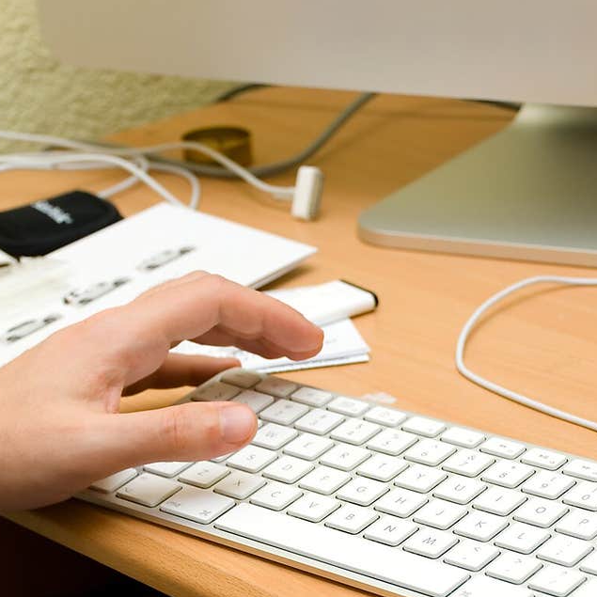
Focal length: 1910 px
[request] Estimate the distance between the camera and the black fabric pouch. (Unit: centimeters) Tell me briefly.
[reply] Maybe 95.7 centimeters.
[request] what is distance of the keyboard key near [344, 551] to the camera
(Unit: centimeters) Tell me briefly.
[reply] 64.9 centimeters.
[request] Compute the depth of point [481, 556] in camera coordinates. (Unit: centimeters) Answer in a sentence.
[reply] Its depth is about 63.2 centimeters.
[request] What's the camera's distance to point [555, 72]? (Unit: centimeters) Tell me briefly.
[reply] Looks like 86.0 centimeters.
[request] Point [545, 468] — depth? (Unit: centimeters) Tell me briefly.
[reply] Roughly 67.3 centimeters.
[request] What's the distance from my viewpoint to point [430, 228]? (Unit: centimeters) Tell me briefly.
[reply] Looks like 90.9 centimeters.
